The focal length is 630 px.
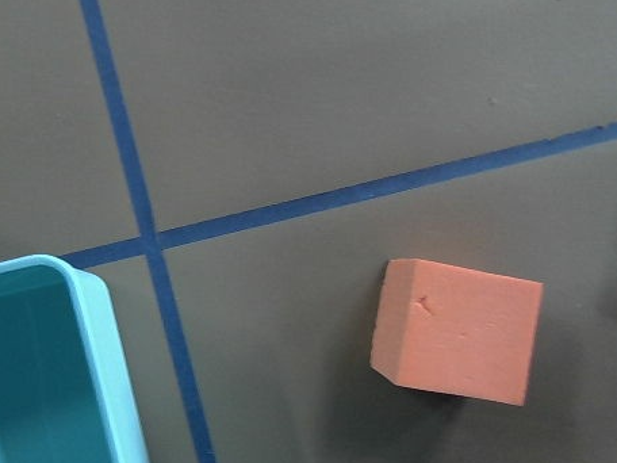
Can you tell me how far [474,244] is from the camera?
1.150 feet

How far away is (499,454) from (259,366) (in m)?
0.141

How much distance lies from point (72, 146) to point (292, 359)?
16.6 cm

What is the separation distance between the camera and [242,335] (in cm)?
33.9

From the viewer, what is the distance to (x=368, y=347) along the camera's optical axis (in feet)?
1.129

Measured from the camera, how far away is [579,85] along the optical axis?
0.359m

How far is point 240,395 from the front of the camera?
338mm

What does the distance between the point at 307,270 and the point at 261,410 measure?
0.081m

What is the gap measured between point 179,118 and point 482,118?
16.6 cm

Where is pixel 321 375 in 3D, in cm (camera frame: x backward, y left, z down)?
(-34.2, -0.7, 7.9)

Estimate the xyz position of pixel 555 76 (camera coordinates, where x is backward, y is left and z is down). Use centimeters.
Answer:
(-35.8, -13.5, -8.5)

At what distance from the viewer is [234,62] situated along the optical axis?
0.345m

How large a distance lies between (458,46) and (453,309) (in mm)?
151

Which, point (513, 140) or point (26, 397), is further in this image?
point (513, 140)

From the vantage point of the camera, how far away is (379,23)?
352 millimetres

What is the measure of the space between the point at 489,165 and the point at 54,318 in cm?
25.0

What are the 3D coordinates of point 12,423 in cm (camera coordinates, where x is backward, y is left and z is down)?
(-32.6, 15.9, 10.3)

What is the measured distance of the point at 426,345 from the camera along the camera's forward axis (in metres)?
0.291

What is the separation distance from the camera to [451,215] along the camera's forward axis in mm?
350

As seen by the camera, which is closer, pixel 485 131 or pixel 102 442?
pixel 102 442
